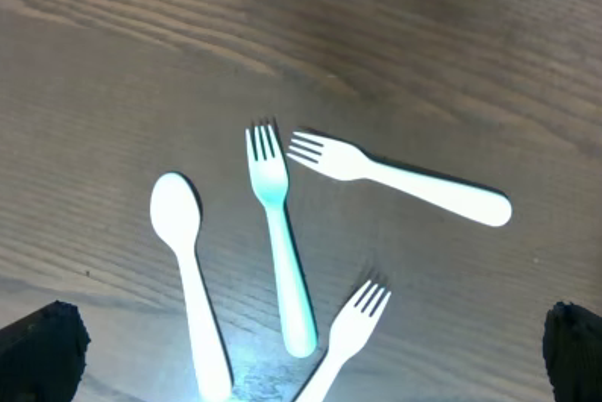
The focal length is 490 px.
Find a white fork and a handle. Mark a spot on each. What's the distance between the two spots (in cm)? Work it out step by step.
White fork: at (332, 157), depth ≈ 35.1 cm
Handle: at (299, 331), depth ≈ 33.6 cm
Gap in the image plane ≈ 12.1 cm
Depth gap = 35.1 − 33.6 = 1.5 cm
Straight-line distance = √(gap in the image plane² + depth gap²) = √(12.1² + 1.5²) = 12.2 cm
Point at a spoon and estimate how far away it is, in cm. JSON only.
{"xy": [175, 210], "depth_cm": 34.8}
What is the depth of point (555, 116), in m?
0.354
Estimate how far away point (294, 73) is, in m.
0.360
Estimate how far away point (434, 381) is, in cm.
33.5
